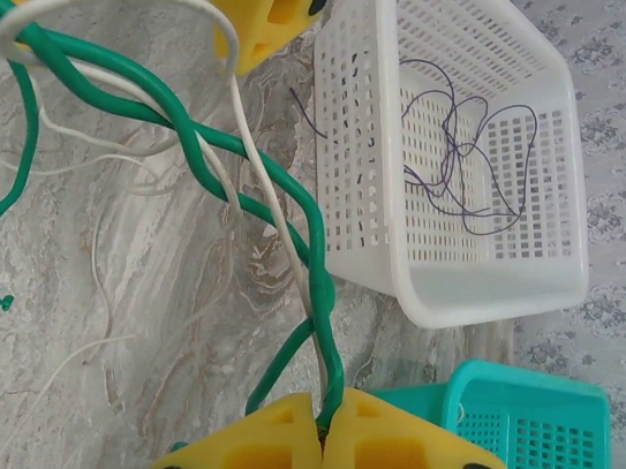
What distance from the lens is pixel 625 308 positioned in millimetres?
520

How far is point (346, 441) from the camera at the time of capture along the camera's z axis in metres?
0.069

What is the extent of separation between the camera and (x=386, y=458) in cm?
7.2

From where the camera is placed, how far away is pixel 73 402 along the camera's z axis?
0.729 ft

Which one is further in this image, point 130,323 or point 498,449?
point 498,449

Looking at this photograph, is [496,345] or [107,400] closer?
[107,400]

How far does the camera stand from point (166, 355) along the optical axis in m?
0.258

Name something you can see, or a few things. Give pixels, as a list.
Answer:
- green cable (329, 353)
- dark purple cables (449, 140)

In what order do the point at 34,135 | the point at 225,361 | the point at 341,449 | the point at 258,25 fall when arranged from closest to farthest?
the point at 341,449 → the point at 258,25 → the point at 34,135 → the point at 225,361

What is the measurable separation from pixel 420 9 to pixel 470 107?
7.51 inches

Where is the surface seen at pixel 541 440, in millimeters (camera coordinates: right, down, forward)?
(264, 239, 510)

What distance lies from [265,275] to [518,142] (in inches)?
14.46

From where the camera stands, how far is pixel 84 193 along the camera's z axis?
236 millimetres

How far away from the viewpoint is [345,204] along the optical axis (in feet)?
1.013

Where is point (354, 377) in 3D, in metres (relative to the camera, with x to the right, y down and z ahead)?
(0.034, 0.117, 0.365)

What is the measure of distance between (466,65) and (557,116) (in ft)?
0.454

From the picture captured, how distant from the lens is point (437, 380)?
1.465 ft

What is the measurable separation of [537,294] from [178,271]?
0.319m
